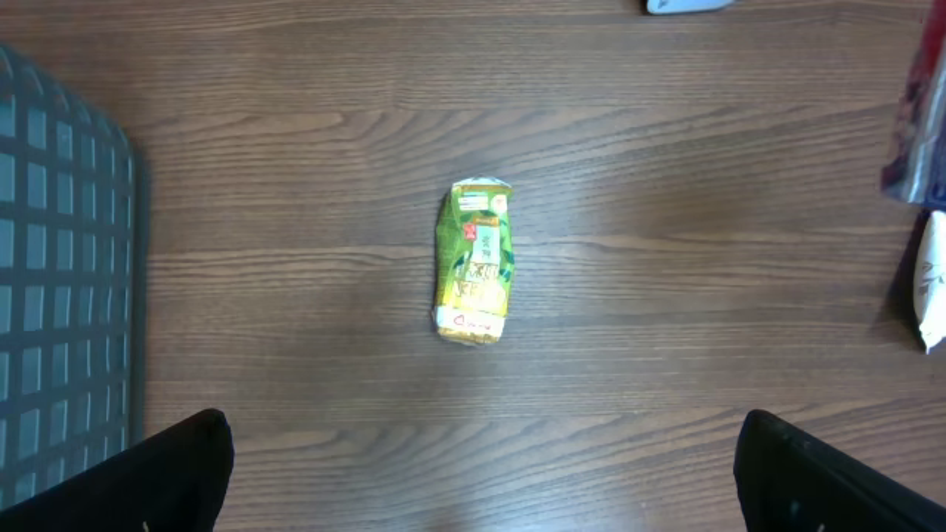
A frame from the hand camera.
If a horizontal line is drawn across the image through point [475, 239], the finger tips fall below it.
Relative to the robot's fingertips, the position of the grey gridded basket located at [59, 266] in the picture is higher.
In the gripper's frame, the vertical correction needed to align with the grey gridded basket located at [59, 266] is 0.07 meters down.
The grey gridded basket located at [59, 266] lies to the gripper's left.
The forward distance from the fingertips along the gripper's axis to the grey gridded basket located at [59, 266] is 0.21 meters.
